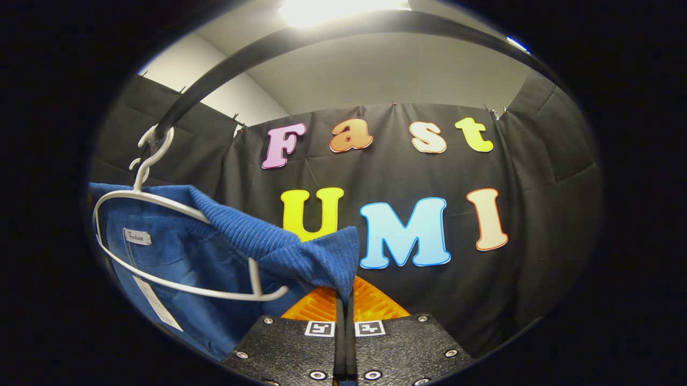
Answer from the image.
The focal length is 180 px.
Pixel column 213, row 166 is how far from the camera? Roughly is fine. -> 874mm
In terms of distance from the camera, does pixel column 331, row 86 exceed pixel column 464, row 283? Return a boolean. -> true
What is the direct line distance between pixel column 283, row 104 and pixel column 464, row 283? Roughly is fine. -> 3202mm
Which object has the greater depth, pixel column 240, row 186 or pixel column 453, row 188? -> pixel column 240, row 186
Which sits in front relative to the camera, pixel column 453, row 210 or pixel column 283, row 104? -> pixel column 453, row 210
